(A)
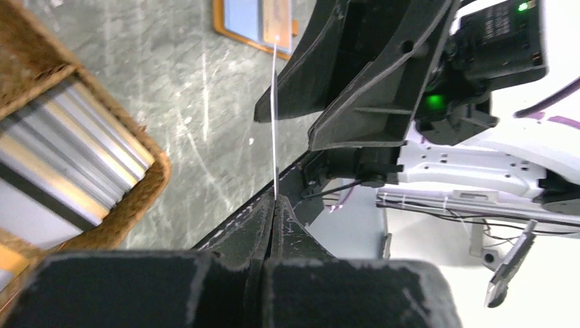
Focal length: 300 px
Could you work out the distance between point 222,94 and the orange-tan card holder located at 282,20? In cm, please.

approx 16.8 cm

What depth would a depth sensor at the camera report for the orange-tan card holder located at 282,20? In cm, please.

44.2 cm, roughly.

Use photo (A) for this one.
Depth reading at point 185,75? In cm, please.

32.0 cm or so.

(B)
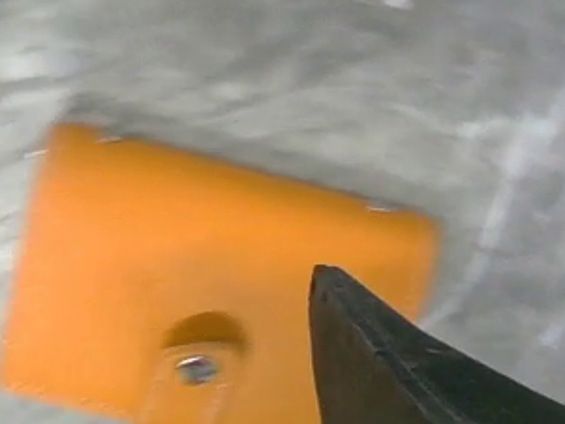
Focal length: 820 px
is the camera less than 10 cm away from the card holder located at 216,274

no

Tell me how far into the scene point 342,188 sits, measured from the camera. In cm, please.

It's about 22.9 cm away.

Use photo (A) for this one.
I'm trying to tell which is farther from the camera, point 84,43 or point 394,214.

Probably point 394,214.

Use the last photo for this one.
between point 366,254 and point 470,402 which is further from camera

Point 366,254.

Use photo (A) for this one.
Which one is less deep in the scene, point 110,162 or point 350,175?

I'd say point 110,162.

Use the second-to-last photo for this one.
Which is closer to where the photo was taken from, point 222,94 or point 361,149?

Closer: point 222,94

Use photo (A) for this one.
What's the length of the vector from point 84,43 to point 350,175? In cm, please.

Estimated: 44.1 cm.

